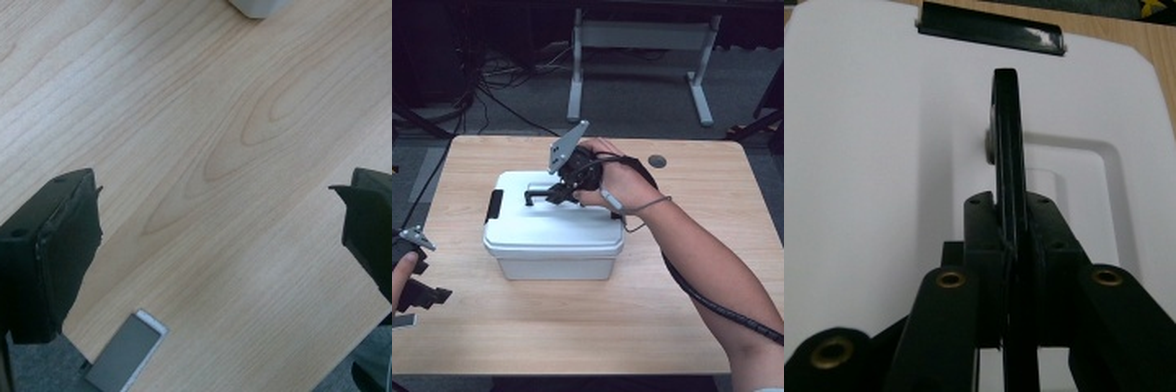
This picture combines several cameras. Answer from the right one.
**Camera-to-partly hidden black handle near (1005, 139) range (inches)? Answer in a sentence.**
The range from the camera to the partly hidden black handle near (1005, 139) is 3.9 in.

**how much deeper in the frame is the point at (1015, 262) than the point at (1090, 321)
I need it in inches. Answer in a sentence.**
The front-to-back separation from the point at (1090, 321) back to the point at (1015, 262) is 0.9 in.

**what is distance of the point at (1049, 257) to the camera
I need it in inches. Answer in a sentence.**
Measured from the camera, the point at (1049, 257) is 3.0 in away.

